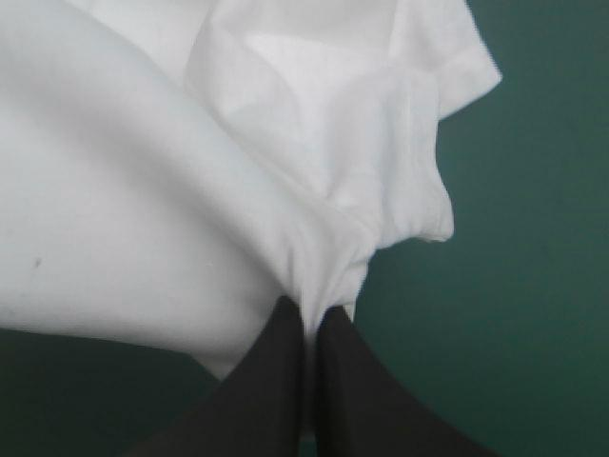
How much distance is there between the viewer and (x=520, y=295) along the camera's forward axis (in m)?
0.22

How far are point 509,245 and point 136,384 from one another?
18.4cm

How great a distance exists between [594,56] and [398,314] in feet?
0.48

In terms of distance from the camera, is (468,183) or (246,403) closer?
(246,403)

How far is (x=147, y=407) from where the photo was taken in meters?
0.22

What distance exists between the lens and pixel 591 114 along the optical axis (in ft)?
0.71

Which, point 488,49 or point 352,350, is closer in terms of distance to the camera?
point 352,350

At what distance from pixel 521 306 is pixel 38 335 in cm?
22.4

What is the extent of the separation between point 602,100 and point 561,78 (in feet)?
0.07

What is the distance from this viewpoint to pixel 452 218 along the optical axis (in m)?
0.21

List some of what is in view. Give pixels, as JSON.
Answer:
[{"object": "T-shirt", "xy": [153, 219]}]

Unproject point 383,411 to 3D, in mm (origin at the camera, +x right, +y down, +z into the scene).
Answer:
(12, 31, 71)

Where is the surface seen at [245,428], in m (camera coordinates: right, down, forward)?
(-0.008, 0.031, 0.065)

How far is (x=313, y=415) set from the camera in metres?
0.11

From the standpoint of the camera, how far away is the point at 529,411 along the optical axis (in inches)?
8.77

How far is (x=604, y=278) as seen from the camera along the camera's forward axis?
0.22m

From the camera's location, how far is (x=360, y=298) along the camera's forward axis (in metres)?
0.22
